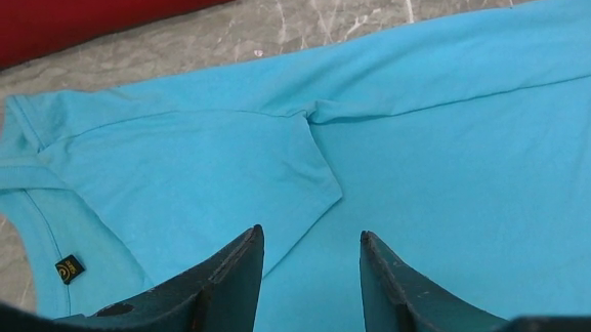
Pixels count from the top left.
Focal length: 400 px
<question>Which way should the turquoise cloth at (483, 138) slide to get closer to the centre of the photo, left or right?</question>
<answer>left</answer>
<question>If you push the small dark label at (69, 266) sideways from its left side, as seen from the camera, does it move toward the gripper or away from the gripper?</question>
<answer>toward the gripper</answer>
